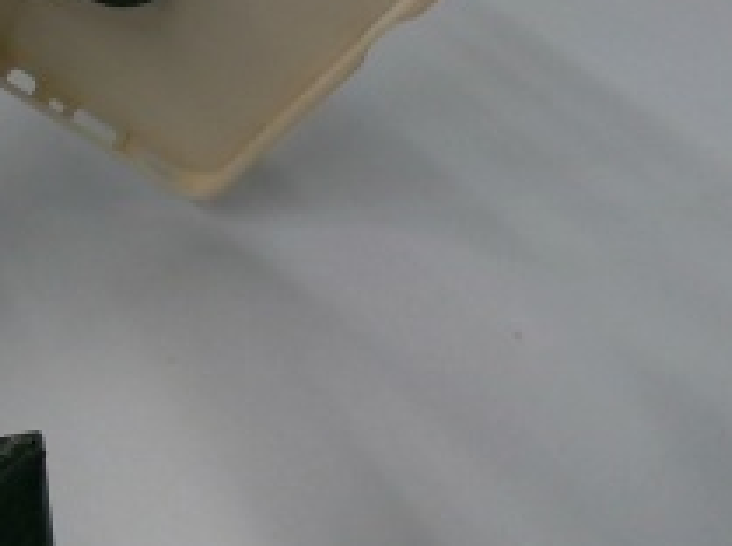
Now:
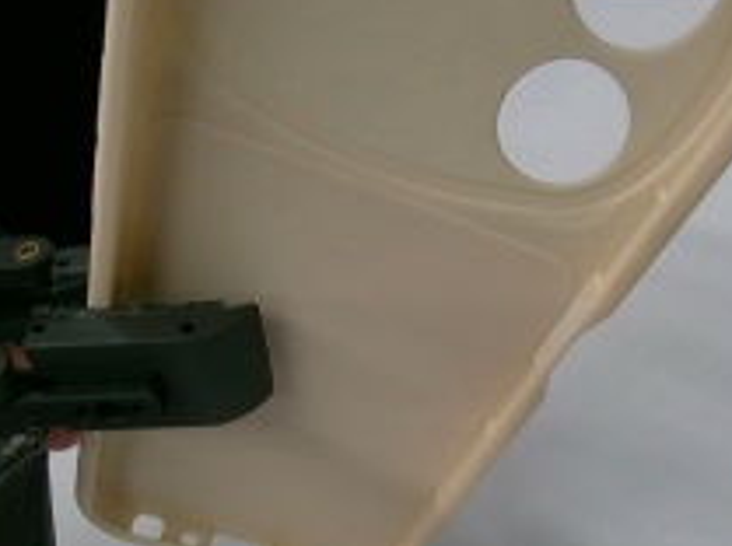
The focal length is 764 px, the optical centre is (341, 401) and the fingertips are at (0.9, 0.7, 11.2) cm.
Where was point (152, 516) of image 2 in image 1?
[26, 73]
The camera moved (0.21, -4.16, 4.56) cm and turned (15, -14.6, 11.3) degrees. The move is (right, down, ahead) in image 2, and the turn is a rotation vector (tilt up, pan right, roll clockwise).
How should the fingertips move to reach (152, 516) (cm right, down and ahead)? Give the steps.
Match in image 1: (26, 73)
Lens distortion: small
Corrected for the turn = (26, 73) rotated by (-15, 14.6, -11.3) degrees = (217, 345)
Parallax in y = 345 - 516 = -171 px
Pixels from centre = 345 - 401 = -56 px
Depth = (focal length · move down - pixels from centre · move ahead) / parallax = (764 · (-4.16) - (-56) · 4.56) / (-171) = (-3178.24 - (-255.36)) / (-171) = -2922.88 / (-171) = 17.1 cm
Right of the camera = (x - centre x) · depth / focal length = (152 - 341) · 17.1 / 764 = -4.2 cm
Down from the camera = (y - centre y) · depth / focal length = (516 - 401) · 17.1 / 764 = 2.6 cm
Offset = (right, down, depth) - fingertips = (-4.2, 2.6, 17.1) - (0.9, 0.7, 11.2) = (-5.1, 1.9, 5.9) cm
If I closed now, would that point be between the fingertips? no
